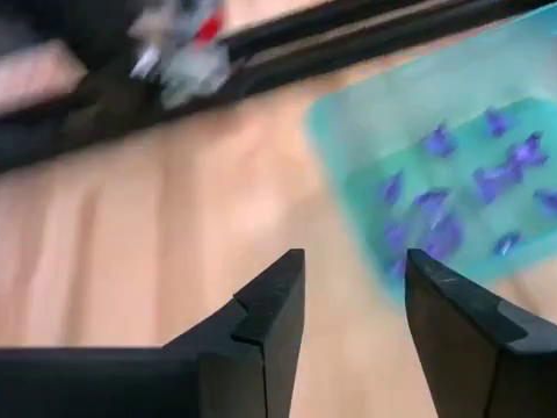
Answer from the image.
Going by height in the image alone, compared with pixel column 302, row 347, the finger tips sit higher.
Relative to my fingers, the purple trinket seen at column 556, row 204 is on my right.
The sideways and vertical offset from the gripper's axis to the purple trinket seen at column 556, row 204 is 13.1cm right and 2.4cm down.
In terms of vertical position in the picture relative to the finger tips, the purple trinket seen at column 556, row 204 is further up.
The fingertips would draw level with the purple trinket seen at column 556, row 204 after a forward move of 12.1cm.
